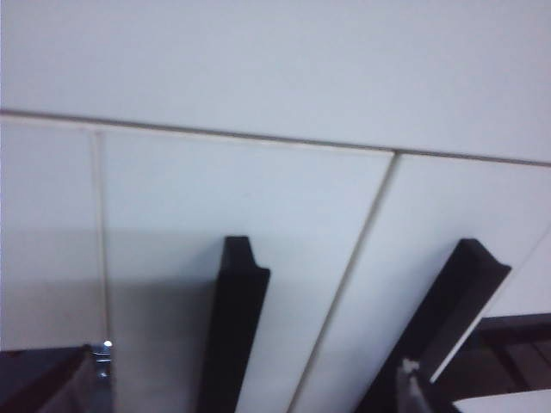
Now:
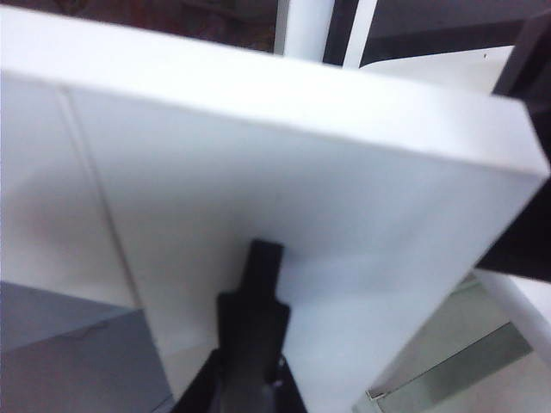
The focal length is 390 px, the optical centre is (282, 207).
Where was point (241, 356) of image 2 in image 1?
moved
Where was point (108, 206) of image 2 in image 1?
moved
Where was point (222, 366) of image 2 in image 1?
on the gripper
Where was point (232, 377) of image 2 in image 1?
moved
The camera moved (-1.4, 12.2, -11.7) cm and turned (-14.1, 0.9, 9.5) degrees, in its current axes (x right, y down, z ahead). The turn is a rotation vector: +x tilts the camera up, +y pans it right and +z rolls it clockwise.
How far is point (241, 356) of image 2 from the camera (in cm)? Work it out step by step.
Same point in image 1: it moved, so can't triangulate
Estimated depth ≈ 8.3 cm
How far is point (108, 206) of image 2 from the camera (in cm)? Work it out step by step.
Same point in image 1: it moved, so can't triangulate
Estimated depth ≈ 8.2 cm
